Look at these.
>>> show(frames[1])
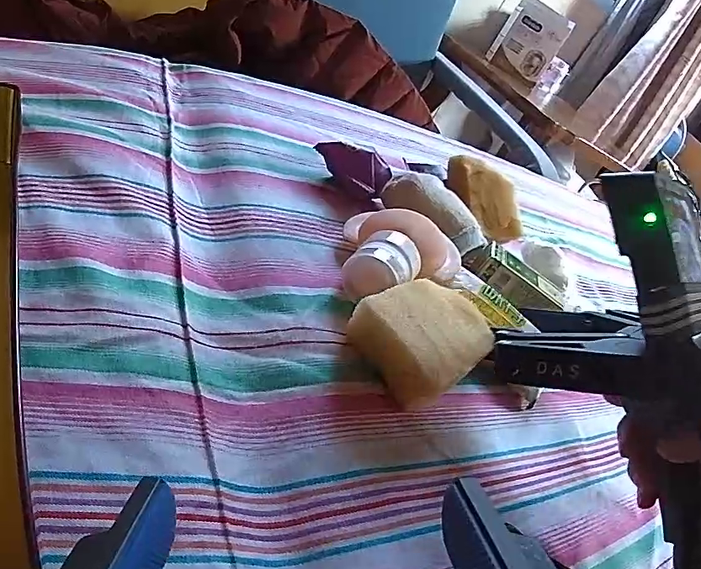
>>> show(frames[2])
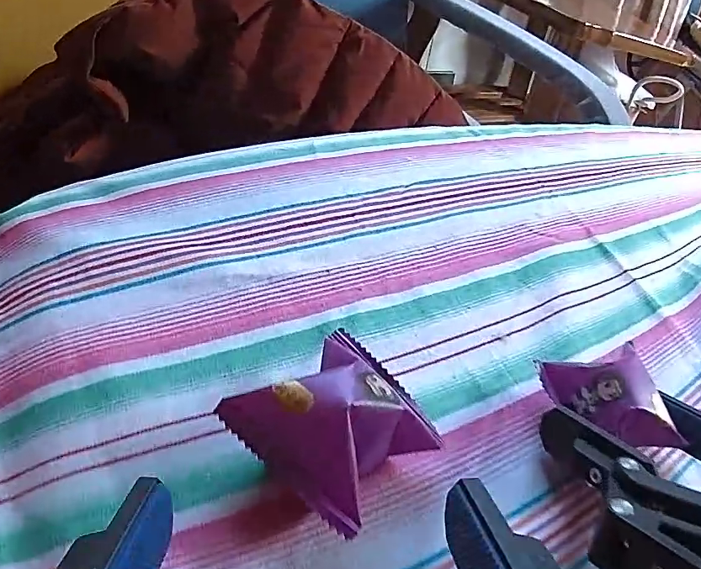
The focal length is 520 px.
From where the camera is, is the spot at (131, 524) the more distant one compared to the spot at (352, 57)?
no
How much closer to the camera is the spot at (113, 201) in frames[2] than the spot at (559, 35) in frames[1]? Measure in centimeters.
97.0
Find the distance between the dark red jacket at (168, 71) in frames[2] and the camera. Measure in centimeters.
39.0
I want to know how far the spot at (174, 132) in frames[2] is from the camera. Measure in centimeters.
42.3
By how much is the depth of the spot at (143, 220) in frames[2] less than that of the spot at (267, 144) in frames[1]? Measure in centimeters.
14.5
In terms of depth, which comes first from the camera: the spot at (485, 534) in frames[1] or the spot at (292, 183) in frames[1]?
spot at (485, 534) in frames[1]
